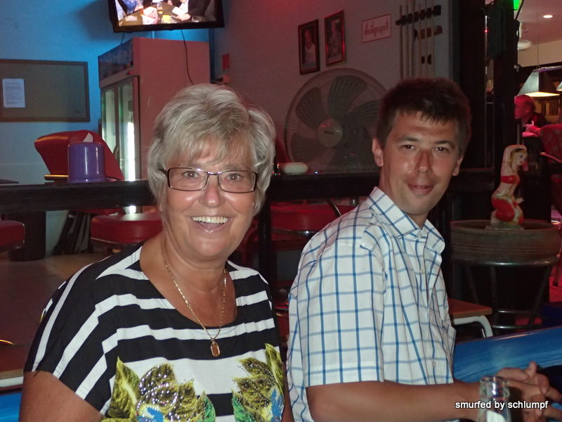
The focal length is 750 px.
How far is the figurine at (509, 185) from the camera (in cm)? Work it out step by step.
Edge pixels: (511, 145), (506, 227)
True size: about 29.5 cm
Apparent size = sqrt((511 - 506)^2 + (227 - 145)^2) = 82 px
Distance = focal length * true size / apparent size = 750 * 29.5 / 82 = 269.8 cm
